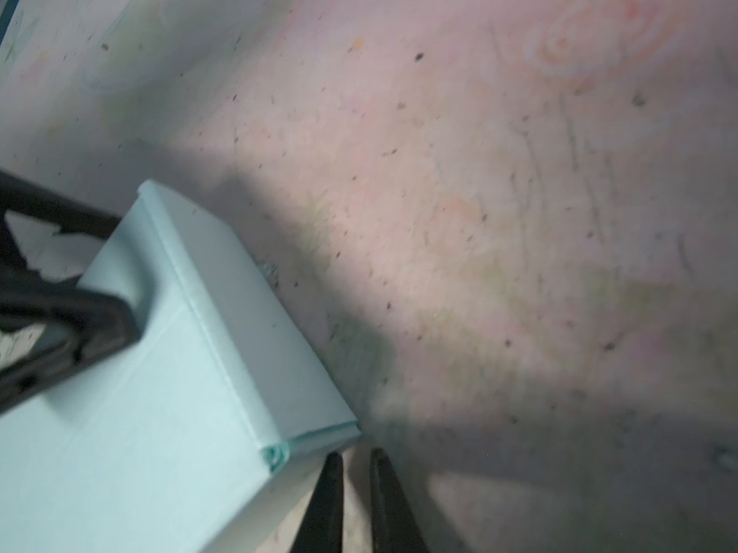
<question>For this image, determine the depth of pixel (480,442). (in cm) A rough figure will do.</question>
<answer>9cm</answer>
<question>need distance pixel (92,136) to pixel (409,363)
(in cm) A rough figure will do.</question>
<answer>29cm</answer>
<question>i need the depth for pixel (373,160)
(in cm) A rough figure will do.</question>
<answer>13cm</answer>
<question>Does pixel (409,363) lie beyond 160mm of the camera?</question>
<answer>No</answer>
